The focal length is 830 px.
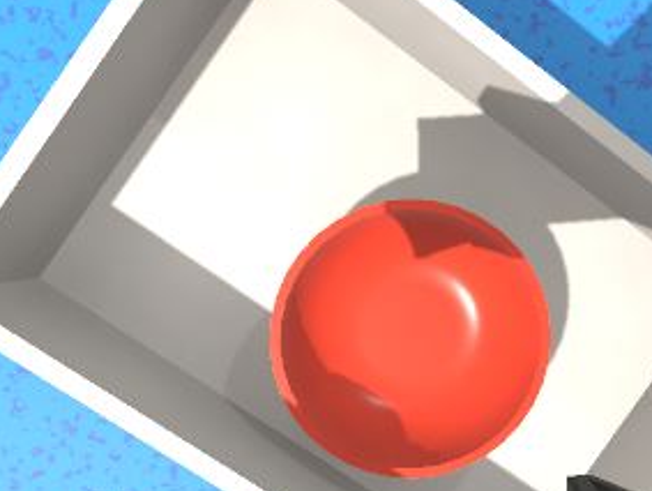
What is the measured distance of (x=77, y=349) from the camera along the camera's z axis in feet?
0.78

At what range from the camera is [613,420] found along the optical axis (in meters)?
0.27

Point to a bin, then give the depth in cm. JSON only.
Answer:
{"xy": [305, 125], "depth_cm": 27.5}

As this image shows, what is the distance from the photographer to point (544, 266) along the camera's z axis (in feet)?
0.89

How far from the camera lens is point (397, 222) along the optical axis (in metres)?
0.26

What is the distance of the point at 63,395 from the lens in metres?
0.28

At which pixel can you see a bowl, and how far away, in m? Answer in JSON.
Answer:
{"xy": [411, 337], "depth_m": 0.270}

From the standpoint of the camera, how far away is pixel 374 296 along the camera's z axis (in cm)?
27.1
